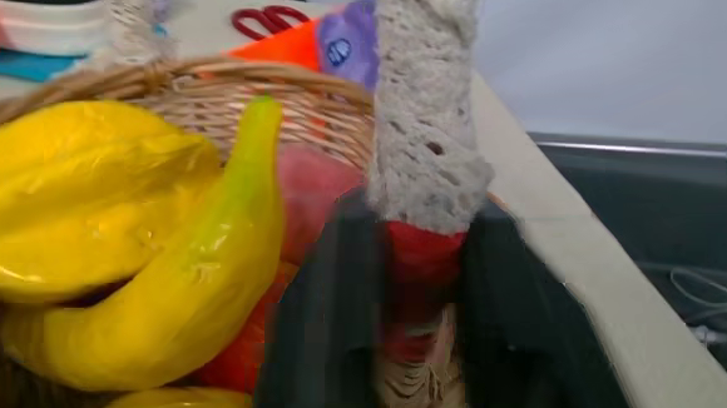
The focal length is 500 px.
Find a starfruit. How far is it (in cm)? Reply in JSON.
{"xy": [77, 195], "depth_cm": 14.4}
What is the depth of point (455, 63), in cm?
7.0
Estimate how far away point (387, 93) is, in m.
0.071
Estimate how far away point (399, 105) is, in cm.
7.1
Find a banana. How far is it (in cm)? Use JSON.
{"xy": [203, 272], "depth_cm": 12.8}
